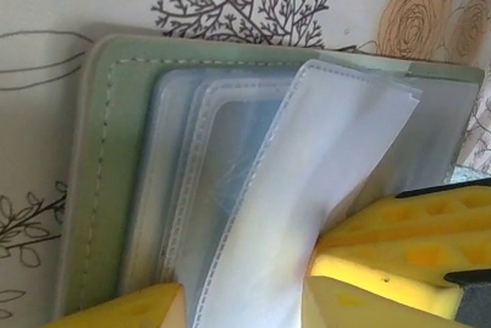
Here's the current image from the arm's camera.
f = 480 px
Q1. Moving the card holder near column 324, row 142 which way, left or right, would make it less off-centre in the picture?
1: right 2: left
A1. 2: left

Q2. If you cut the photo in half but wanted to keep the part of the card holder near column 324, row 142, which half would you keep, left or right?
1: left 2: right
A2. 2: right

